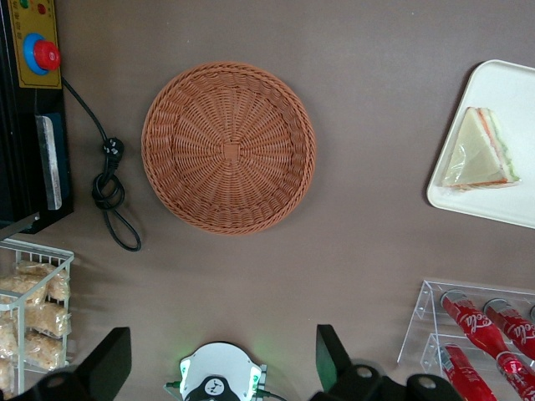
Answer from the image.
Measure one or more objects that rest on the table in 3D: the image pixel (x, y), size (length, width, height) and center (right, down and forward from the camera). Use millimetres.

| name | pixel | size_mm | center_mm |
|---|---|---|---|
| round wicker tray | [229, 148] | [284, 280, 54] | [-66, -86, 570] |

